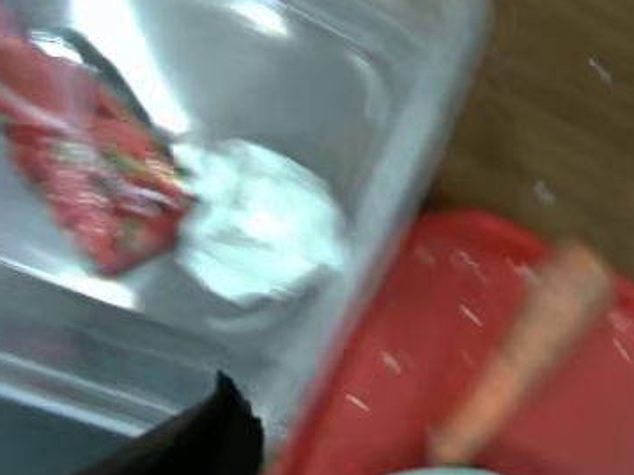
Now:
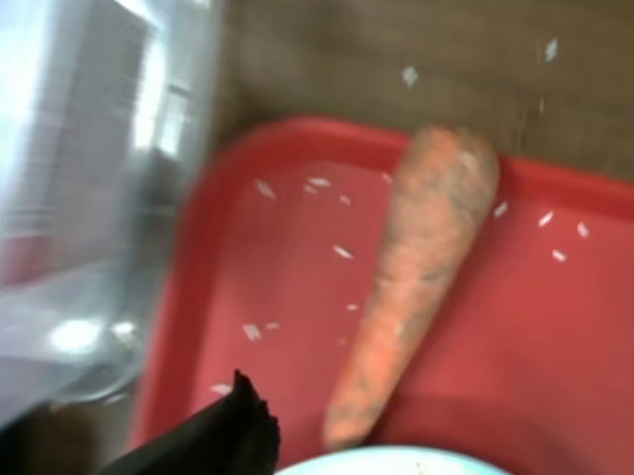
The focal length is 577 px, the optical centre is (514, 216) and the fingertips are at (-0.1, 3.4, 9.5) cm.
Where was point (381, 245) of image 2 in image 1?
[520, 321]
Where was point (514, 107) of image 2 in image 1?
[609, 233]
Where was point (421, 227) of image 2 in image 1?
[557, 316]
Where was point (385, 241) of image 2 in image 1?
[524, 319]
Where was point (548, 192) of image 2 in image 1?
[629, 305]
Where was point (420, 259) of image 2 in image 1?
[548, 339]
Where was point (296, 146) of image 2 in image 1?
[460, 230]
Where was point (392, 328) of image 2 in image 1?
[514, 385]
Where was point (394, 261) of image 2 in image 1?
[529, 336]
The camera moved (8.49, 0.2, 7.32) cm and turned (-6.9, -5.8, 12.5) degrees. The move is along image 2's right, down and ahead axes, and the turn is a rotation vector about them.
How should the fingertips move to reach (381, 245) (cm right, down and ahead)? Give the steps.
In image 1: (520, 321)
Lens distortion: small
Corrected for the turn = (520, 321) rotated by (6.9, 5.8, -12.5) degrees = (593, 241)
Disparity in x = 593 - 381 = 212 px
Pixels from centre = 593 - 514 = 79 px
Depth = (focal length × move right - pixels from centre × move ahead) / disparity = (577 × 8.49 - 79 × 7.32) / 212 = (4898.73 - 578.28) / 212 = 4320.45 / 212 = 20.4 cm
Right of the camera = (x - centre x) × depth / focal length = (381 - 514) × 20.4 / 577 = -4.7 cm
Down from the camera = (y - centre y) × depth / focal length = (245 - 216) × 20.4 / 577 = 1.0 cm
Offset = (right, down, depth) - fingertips = (-4.7, 1.0, 20.4) - (-0.1, 3.4, 9.5) = (-4.6, -2.4, 10.9) cm
Between the fingers? no
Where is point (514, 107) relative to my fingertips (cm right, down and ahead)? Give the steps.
In image 1: (609, 233)
Lens distortion: small
Corrected for the turn = (609, 233) rotated by (6.9, 5.8, -12.5) degrees = (664, 135)
Disparity in x = 664 - 514 = 150 px
Pixels from centre = 664 - 514 = 150 px
Depth = (focal length × move right - pixels from centre × move ahead) / disparity = (577 × 8.49 - 150 × 7.32) / 150 = (4898.73 - 1098) / 150 = 3800.73 / 150 = 25.3 cm
Right of the camera = (x - centre x) × depth / focal length = (514 - 514) × 25.3 / 577 = 0.0 cm
Down from the camera = (y - centre y) × depth / focal length = (107 - 216) × 25.3 / 577 = -4.8 cm
Offset = (right, down, depth) - fingertips = (0.0, -4.8, 25.3) - (-0.1, 3.4, 9.5) = (0.1, -8.2, 15.8) cm
Between the fingers? no
